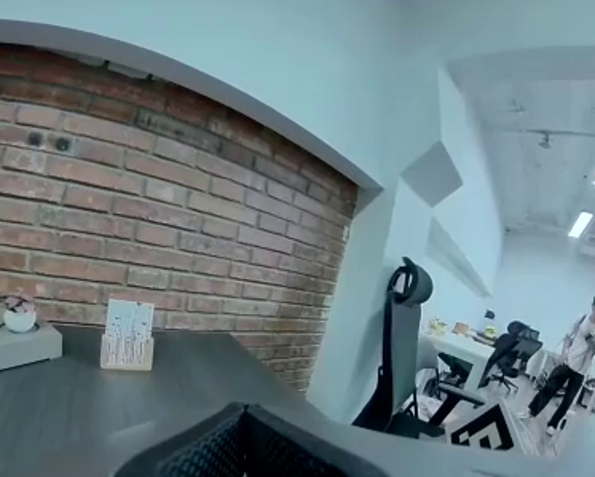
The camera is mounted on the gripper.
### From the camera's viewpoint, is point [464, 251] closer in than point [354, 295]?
No

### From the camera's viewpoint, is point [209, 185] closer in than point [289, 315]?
Yes

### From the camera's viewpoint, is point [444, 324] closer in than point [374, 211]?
No

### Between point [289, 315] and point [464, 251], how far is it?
1966 mm

